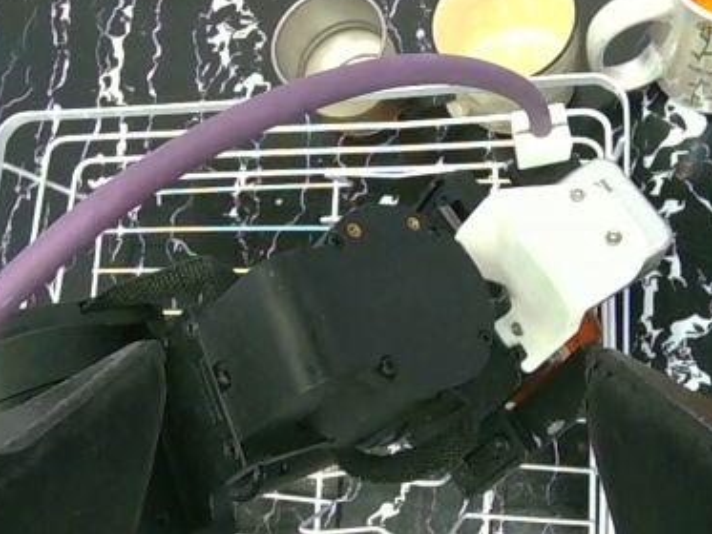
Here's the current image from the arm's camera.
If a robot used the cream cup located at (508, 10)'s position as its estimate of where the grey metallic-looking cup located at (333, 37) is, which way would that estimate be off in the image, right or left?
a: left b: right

b

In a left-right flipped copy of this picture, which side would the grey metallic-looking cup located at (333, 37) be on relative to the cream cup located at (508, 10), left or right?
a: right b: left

a

